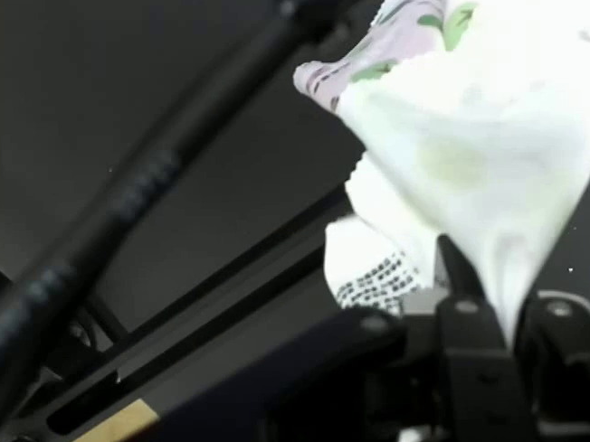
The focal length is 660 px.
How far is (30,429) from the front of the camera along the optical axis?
10.89 inches

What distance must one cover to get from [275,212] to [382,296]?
0.307 meters

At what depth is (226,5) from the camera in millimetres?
423

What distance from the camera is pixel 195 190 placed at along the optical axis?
0.479 metres

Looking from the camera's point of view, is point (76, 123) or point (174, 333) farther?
point (76, 123)

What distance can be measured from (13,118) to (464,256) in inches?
16.50

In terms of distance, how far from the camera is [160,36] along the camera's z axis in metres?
0.440

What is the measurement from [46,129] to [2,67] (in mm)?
49

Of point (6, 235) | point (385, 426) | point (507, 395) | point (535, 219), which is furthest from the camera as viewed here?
point (6, 235)

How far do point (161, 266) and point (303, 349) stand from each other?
1.346 ft

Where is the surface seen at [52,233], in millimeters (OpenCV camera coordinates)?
(-182, 9, 520)

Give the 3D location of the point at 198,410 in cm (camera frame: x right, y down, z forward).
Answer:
(-1.4, 2.8, 9.9)

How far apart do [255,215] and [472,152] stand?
330mm

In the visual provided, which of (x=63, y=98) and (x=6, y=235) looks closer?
(x=63, y=98)

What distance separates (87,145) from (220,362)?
196 mm

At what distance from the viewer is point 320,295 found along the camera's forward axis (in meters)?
0.497

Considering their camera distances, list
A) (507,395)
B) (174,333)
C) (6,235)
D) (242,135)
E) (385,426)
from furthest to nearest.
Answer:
(6,235), (242,135), (174,333), (385,426), (507,395)

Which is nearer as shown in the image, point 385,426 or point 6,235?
point 385,426

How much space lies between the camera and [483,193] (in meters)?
0.154

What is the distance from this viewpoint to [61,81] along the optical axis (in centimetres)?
46.7

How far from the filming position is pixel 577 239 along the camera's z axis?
0.436m

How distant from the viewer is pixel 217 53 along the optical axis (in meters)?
0.437

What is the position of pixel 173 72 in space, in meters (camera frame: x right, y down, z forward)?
(-0.080, -0.099, 0.448)
